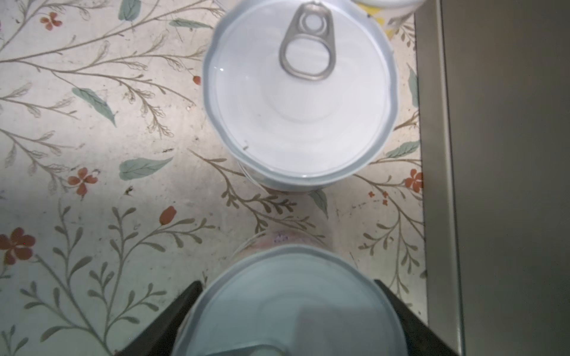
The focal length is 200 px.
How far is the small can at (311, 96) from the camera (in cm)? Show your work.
True size ≈ 7.3 cm
Edge pixels: (203, 96), (397, 96)
Apparent size = 397 − 203 = 194 px
Depth = focal length × true size / apparent size = 200 × 7.3 / 194 = 7.5 cm
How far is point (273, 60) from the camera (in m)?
0.076
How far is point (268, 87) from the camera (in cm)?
7.5
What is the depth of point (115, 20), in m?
0.135
